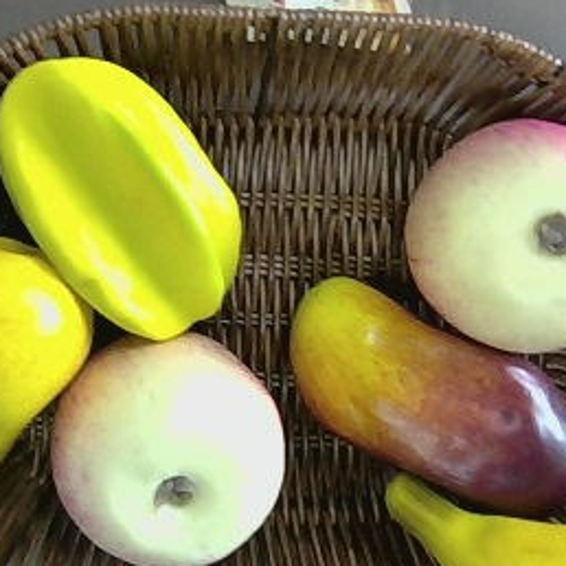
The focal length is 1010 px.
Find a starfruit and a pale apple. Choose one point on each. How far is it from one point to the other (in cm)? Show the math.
Starfruit: at (112, 183), depth ≈ 32.3 cm
Pale apple: at (527, 233), depth ≈ 33.0 cm
Offset across the image ≈ 13.5 cm
Depth offset = 33.0 − 32.3 = 0.7 cm
Straight-line distance = √(offset across the image² + depth offset²) = √(13.5² + 0.7²) = 13.5 cm
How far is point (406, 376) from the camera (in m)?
0.35
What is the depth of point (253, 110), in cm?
38.8
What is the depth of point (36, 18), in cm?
38.5
